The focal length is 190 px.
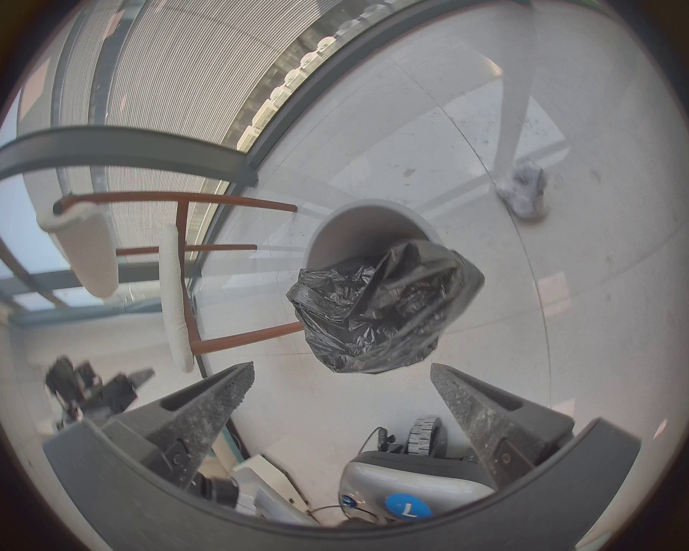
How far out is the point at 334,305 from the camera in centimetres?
27.0

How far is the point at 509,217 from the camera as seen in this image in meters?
0.283

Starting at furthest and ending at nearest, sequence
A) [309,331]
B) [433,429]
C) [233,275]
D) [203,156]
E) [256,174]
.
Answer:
[233,275], [256,174], [203,156], [433,429], [309,331]

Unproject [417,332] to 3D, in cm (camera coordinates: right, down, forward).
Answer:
(6.9, 5.3, 16.3)

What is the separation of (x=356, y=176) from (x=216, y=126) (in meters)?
0.719

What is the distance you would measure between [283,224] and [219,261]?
2.949ft

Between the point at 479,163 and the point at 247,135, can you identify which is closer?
the point at 479,163

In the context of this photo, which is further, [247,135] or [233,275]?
[233,275]

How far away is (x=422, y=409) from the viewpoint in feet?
1.356

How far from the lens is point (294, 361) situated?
73.9 cm

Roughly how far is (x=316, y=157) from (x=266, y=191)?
347 mm

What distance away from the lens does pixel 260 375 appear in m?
0.981

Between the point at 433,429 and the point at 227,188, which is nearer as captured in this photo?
the point at 433,429

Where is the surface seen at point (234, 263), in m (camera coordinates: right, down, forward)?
(-0.688, -0.074, 1.055)

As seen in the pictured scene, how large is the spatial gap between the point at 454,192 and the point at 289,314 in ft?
2.223

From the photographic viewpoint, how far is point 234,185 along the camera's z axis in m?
0.933

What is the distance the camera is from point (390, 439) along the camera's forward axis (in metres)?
0.416

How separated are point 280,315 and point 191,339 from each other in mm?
474

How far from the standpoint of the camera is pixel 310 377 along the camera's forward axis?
684 mm

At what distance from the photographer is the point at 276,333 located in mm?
446

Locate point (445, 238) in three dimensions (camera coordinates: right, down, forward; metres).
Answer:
(0.221, -0.081, 0.370)

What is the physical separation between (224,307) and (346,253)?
1312mm

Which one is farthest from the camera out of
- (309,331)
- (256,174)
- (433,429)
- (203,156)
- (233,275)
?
(233,275)
